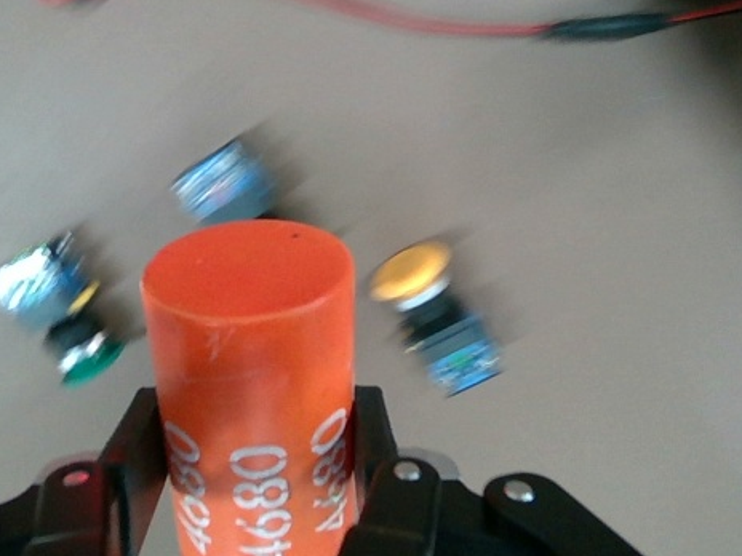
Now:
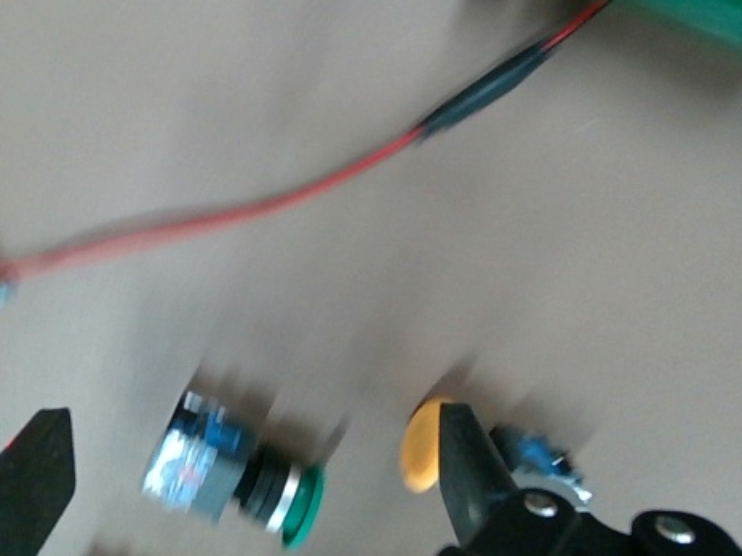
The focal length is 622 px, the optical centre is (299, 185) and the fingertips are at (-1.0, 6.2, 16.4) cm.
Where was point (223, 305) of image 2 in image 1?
[313, 82]
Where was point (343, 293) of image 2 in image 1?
[408, 124]
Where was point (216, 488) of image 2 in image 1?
[231, 215]
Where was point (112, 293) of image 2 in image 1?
[237, 21]
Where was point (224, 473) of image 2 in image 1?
[244, 208]
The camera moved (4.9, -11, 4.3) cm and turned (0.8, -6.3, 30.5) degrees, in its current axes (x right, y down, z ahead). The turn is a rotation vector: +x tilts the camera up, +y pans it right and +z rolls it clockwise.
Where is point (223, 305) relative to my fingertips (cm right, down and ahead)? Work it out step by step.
Same point in image 1: (313, 82)
Lens distortion: small
Without the rotation = (313, 82) rotated by (-0.8, 6.3, -30.5) degrees = (326, 80)
Shift in y = 80 - 305 = -225 px
Pixels from centre = 80 - 185 = -105 px
Depth = (focal length × move down - pixels from centre × move ahead) / shift = (622 × (-11) - (-105) × 4.3) / (-225) = (-6842 - (-451.5)) / (-225) = -6390.5 / (-225) = 28.4 cm
Right of the camera = (x - centre x) × depth / focal length = (223 - 299) × 28.4 / 622 = -3.5 cm
Down from the camera = (y - centre y) × depth / focal length = (305 - 185) × 28.4 / 622 = 5.5 cm
From the fingertips = (right, down, depth) - fingertips = (-3.5, 5.5, 28.4) - (-1.0, 6.2, 16.4) = (-2.5, -0.7, 12.0) cm
Between the fingers? no
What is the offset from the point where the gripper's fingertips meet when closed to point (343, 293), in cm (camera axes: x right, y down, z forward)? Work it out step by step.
Same point in image 1: (408, 124)
Lens distortion: small
Without the rotation = (408, 124) rotated by (-0.8, 6.3, -30.5) degrees = (431, 65)
Shift in y = 65 - 293 = -228 px
Pixels from centre = 65 - 185 = -120 px
Depth = (focal length × move down - pixels from centre × move ahead) / shift = (622 × (-11) - (-120) × 4.3) / (-228) = (-6842 - (-516)) / (-228) = -6326 / (-228) = 27.7 cm
Right of the camera = (x - centre x) × depth / focal length = (343 - 299) × 27.7 / 622 = 2.0 cm
Down from the camera = (y - centre y) × depth / focal length = (293 - 185) × 27.7 / 622 = 4.8 cm
From the fingertips = (right, down, depth) - fingertips = (2.0, 4.8, 27.7) - (-1.0, 6.2, 16.4) = (3.0, -1.4, 11.3) cm
Between the fingers? no
